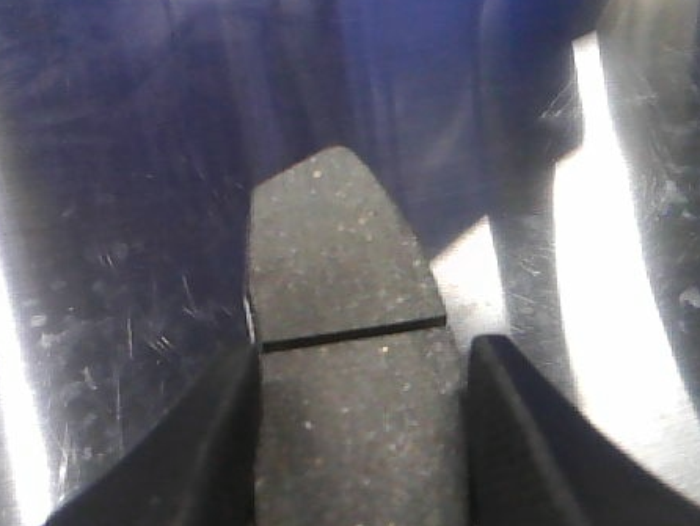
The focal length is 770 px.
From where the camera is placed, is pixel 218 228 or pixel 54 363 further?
pixel 218 228

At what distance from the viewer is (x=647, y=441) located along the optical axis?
1.014 feet

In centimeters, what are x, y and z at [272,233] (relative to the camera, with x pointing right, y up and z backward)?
(-1.5, 0.6, -14.6)

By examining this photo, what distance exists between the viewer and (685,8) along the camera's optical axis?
435 millimetres

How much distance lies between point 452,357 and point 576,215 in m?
0.250

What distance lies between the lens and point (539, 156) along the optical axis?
37.4 cm

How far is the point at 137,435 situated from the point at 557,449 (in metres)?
0.237

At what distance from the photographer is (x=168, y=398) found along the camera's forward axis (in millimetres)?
303

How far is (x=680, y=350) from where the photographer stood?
32.9 cm

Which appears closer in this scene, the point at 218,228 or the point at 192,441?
the point at 192,441

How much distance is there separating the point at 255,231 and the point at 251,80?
0.832 feet

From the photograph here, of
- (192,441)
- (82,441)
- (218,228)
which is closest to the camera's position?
(192,441)

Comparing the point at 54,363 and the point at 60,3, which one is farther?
the point at 60,3

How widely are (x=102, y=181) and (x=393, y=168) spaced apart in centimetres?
13.3

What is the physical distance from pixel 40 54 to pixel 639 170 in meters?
0.302

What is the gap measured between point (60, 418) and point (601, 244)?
238 mm

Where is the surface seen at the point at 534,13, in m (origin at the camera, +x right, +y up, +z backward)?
(0.104, 0.141, -0.424)

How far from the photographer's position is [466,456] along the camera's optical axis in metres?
0.120

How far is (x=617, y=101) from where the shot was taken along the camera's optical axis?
15.57 inches

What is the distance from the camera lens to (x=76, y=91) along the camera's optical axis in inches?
14.61

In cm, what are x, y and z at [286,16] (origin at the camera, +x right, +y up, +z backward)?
(-3.4, 13.3, -40.8)

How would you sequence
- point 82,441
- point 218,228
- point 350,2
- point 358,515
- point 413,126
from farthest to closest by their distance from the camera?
point 350,2 > point 413,126 > point 218,228 > point 82,441 > point 358,515

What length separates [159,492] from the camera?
0.253 feet
